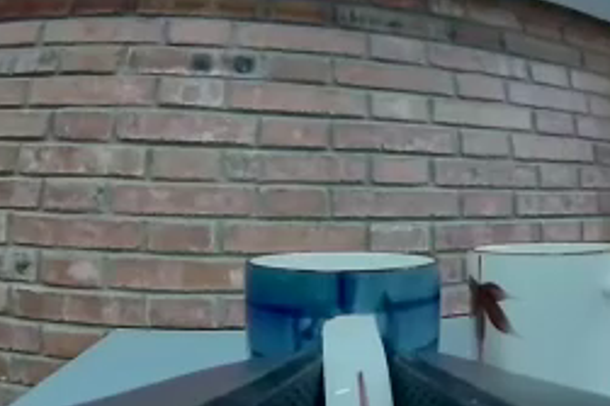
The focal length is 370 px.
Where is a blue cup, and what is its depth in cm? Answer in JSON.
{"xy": [341, 283], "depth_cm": 11.0}
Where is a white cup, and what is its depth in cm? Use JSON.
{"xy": [560, 314], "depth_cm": 12.5}
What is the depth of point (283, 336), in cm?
11.1
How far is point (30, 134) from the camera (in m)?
0.48
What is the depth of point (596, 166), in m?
0.74
